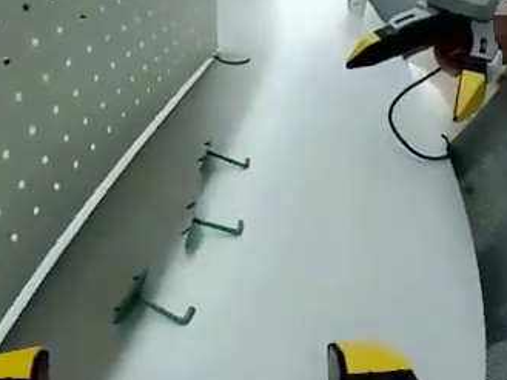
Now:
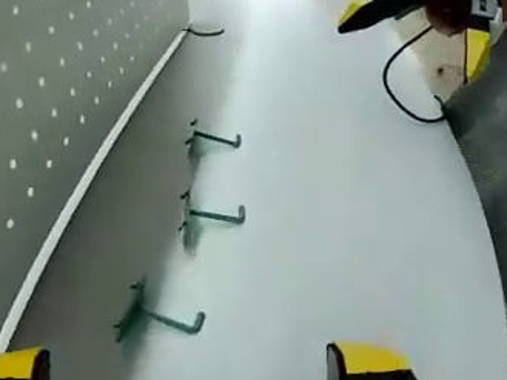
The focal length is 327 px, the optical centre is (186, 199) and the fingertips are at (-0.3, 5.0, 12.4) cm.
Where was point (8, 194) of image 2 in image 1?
[15, 211]
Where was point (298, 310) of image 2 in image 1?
[284, 315]
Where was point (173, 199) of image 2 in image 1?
[179, 208]
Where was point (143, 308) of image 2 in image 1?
[141, 297]
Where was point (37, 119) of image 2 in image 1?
[49, 143]
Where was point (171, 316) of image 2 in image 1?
[166, 307]
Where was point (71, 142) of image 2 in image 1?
[80, 166]
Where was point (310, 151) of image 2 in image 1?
[313, 177]
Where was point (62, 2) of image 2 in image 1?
[99, 24]
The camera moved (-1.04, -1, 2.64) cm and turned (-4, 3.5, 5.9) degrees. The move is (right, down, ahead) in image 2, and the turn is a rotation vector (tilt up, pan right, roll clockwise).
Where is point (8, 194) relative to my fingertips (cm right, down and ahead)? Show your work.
Same point in image 1: (15, 211)
Lens distortion: too large to triangulate
Depth by eye ≈ 17.5 cm
Right of the camera ≈ -10.6 cm
Down from the camera ≈ -0.3 cm
Offset = (right, down, depth) - fingertips = (-10.6, -0.3, 17.5) - (-0.3, 5.0, 12.4) = (-10.3, -5.3, 5.1) cm
Between the fingers? no
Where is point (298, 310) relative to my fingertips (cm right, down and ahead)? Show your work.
Same point in image 1: (284, 315)
Lens distortion: large, but it has little effect on this depth
Without the rotation = (284, 315) rotated by (4, -3.5, -5.9) degrees = (271, 279)
Shift in y = 279 - 310 = -31 px
Pixels from centre = 279 - 199 = 80 px
Depth = (focal length * move down - pixels from centre * move ahead) / shift = (327 * (-1) - 80 * 2.64) / (-31) = (-327 - 211.2) / (-31) = -538.2 / (-31) = 17.4 cm
Right of the camera ≈ 6.5 cm
Down from the camera ≈ 6.4 cm
Offset = (right, down, depth) - fingertips = (6.5, 6.4, 17.4) - (-0.3, 5.0, 12.4) = (6.8, 1.4, 5.0) cm
Between the fingers? no
